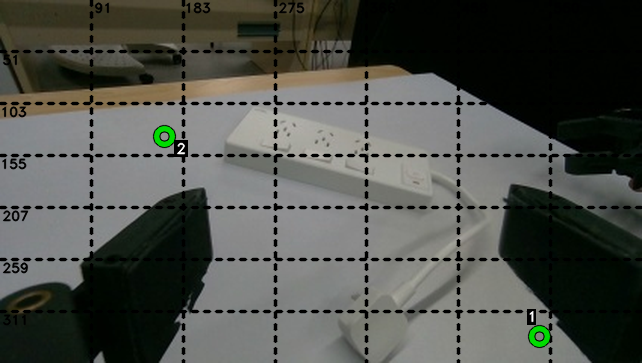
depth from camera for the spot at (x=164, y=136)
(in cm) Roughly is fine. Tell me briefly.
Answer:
I'd say 35 centimeters.
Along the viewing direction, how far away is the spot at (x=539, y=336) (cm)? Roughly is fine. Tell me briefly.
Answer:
Estimated at 25 centimeters.
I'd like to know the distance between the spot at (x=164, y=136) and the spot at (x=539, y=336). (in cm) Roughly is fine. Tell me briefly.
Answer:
Roughly 39 centimeters.
